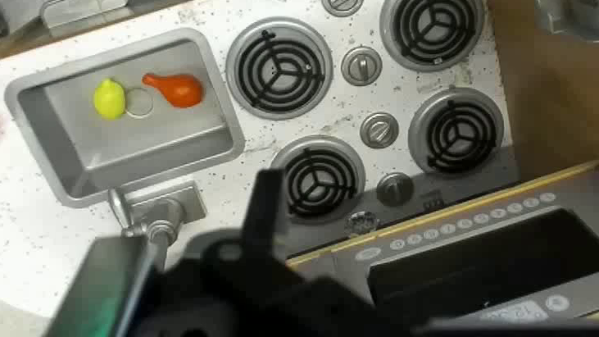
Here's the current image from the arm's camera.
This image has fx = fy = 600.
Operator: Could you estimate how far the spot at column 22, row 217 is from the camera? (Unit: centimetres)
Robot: I'd estimate 80.6cm.
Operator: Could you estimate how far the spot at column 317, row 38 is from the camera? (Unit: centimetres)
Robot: 74.9cm or so.
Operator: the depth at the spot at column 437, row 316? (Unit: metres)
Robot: It's 0.483m away.
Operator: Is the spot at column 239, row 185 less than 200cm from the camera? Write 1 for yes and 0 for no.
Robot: 1
